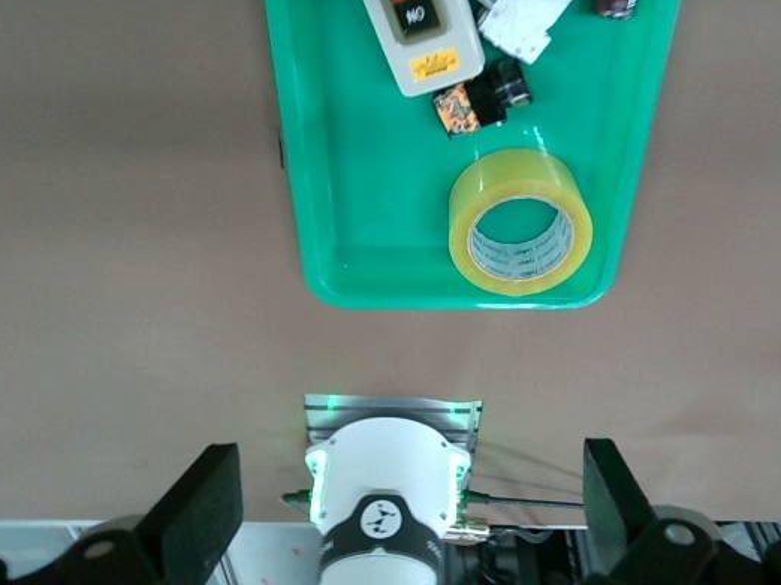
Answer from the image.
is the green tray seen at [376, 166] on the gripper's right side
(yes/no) no
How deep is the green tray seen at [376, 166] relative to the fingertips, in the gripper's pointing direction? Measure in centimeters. That'd be 30.4 cm.
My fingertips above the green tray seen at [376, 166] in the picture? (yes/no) No.
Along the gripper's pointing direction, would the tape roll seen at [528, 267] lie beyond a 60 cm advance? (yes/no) no
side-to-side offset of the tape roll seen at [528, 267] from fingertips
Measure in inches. 2.9 in to the right to line up with the tape roll seen at [528, 267].
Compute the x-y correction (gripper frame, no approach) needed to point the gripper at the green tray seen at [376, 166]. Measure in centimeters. The sideways and vertical offset from the gripper's axis to the green tray seen at [376, 166] is 5.0 cm to the left and 8.8 cm up.
